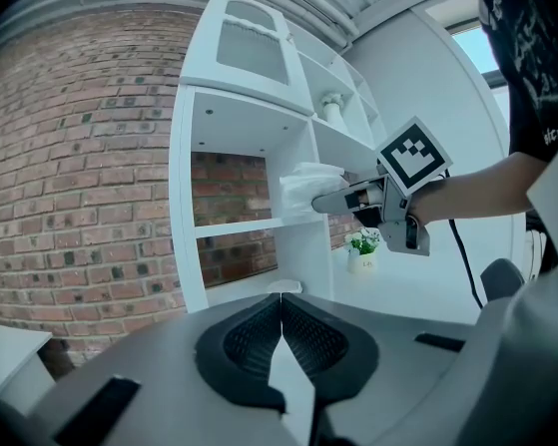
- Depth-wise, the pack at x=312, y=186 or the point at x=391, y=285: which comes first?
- the pack at x=312, y=186
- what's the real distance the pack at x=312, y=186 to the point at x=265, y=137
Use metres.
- about 0.250 metres
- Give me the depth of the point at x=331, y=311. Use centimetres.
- about 7.7 centimetres
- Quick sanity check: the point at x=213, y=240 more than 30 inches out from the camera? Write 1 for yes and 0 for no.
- 0
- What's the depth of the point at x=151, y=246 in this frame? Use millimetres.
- about 375 millimetres
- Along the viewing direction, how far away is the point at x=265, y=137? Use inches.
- about 14.8 inches
